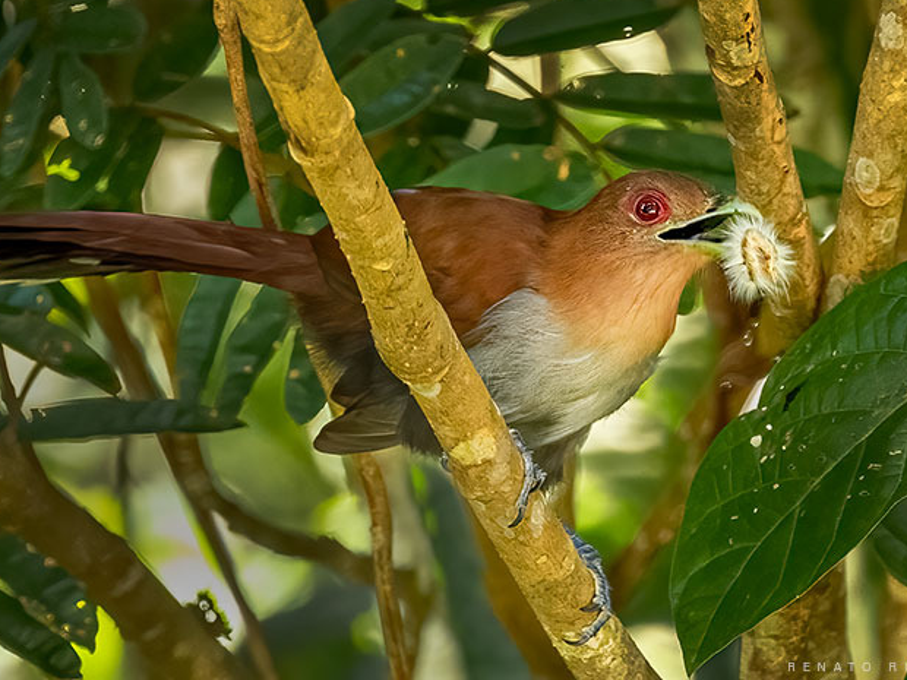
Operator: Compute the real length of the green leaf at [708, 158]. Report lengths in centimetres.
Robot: ~9.0 cm
